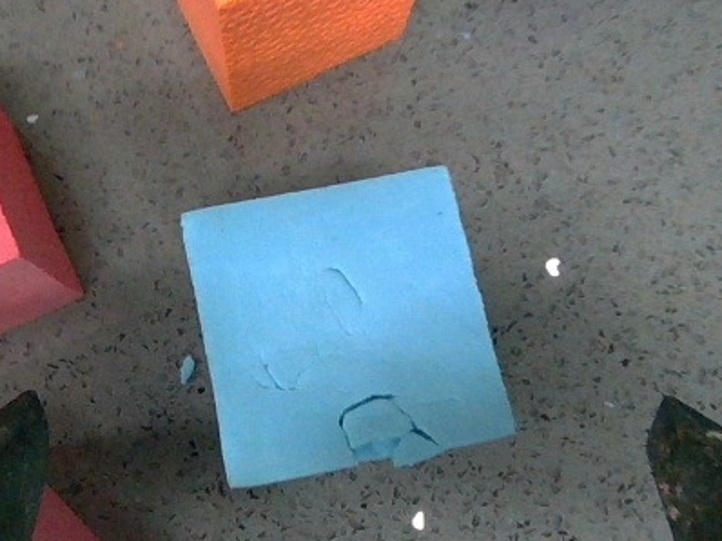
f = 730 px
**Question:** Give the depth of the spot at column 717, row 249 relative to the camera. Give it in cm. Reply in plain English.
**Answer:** In this image, the depth of the spot at column 717, row 249 is roughly 22.9 cm.

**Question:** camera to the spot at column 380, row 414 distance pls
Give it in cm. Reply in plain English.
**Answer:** The spot at column 380, row 414 sits 14.1 cm from the camera.

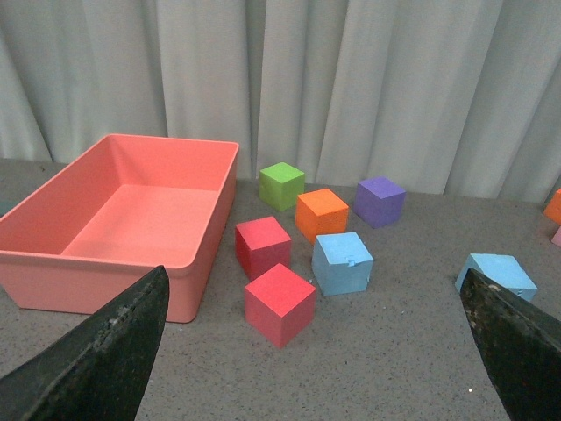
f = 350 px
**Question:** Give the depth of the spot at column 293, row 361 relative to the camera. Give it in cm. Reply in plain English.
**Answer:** In this image, the depth of the spot at column 293, row 361 is roughly 38.4 cm.

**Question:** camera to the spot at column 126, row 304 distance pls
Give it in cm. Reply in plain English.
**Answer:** The spot at column 126, row 304 sits 7.9 cm from the camera.

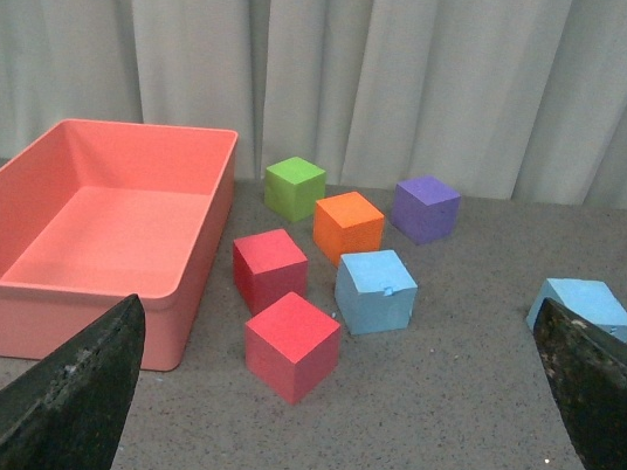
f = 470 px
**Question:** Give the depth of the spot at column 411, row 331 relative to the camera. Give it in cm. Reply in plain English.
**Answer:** In this image, the depth of the spot at column 411, row 331 is roughly 48.4 cm.

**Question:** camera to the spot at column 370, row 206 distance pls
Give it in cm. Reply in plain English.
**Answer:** The spot at column 370, row 206 sits 55.8 cm from the camera.

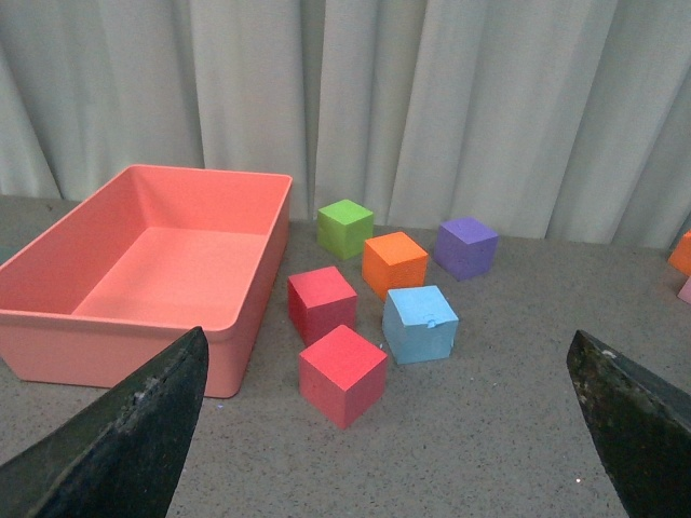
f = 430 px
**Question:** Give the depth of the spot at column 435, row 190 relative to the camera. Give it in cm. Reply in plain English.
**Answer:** In this image, the depth of the spot at column 435, row 190 is roughly 68.3 cm.

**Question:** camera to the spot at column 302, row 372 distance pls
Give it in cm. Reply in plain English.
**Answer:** The spot at column 302, row 372 sits 40.2 cm from the camera.

